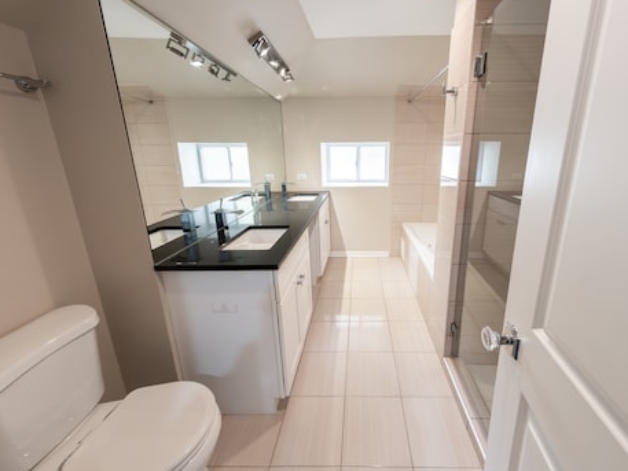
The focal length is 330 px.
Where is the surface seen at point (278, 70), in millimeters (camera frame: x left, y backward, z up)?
(258, -2855, 1355)

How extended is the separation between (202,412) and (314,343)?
1327mm

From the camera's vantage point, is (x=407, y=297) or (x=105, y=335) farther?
(x=407, y=297)

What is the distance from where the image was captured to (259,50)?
230 centimetres

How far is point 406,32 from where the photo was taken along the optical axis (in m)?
2.63

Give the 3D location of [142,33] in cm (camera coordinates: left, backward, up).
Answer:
(72, -159, 87)

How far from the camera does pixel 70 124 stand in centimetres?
146

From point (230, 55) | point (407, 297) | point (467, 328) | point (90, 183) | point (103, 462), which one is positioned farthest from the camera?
point (407, 297)

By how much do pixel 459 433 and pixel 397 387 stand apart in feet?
1.51

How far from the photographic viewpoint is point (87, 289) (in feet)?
5.25

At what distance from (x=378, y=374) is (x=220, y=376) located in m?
1.00

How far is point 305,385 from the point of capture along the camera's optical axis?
2.10m

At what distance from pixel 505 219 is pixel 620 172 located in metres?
1.30

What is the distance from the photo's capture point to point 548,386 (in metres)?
0.62

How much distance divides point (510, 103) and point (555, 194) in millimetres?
1277

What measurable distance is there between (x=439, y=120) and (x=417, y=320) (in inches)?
96.9

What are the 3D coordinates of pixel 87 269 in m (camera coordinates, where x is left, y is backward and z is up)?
(0.98, -1.60, -0.16)

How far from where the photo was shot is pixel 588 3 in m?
0.55

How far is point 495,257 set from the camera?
1.71 meters

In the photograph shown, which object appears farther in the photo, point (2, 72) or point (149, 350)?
point (149, 350)

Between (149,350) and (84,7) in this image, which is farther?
(149,350)

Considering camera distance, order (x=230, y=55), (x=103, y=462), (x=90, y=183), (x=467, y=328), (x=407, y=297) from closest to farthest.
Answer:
1. (x=103, y=462)
2. (x=90, y=183)
3. (x=467, y=328)
4. (x=230, y=55)
5. (x=407, y=297)

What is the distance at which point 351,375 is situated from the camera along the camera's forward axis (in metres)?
2.15
